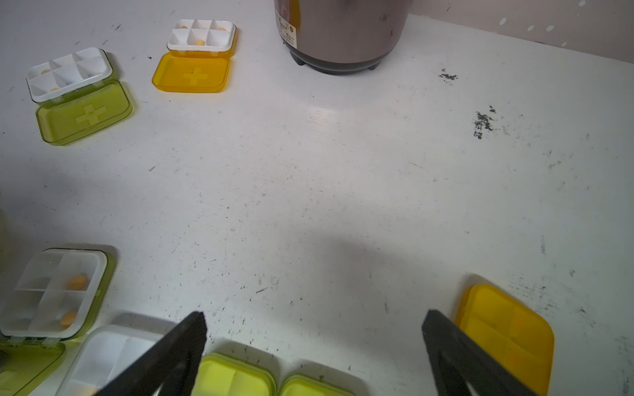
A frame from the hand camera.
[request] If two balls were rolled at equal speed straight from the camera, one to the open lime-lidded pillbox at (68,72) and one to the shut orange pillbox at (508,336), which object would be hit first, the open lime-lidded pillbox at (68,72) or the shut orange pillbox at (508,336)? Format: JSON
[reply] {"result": "the shut orange pillbox"}
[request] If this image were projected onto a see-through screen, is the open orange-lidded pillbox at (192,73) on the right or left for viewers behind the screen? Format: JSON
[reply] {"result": "right"}
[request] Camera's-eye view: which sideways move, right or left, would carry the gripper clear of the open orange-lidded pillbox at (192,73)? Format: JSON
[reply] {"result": "right"}
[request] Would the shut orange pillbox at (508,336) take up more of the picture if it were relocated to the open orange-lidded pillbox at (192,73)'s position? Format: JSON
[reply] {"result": "no"}
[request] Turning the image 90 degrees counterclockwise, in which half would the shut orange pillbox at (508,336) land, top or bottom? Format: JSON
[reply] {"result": "top"}
